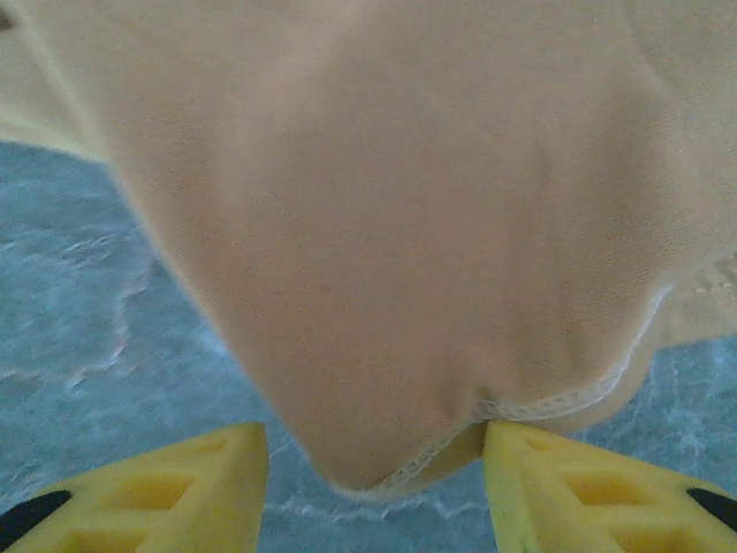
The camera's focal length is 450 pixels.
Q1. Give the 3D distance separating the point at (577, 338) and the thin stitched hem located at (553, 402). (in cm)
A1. Roughly 1.5 cm in a straight line.

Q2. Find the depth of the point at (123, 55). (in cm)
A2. Roughly 9.9 cm from the viewpoint.

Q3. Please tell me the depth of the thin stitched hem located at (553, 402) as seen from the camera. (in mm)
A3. Close to 95 mm.

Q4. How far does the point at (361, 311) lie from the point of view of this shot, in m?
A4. The depth is 0.099 m.

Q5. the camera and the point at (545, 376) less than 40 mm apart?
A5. No.

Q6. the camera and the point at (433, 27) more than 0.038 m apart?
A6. Yes.

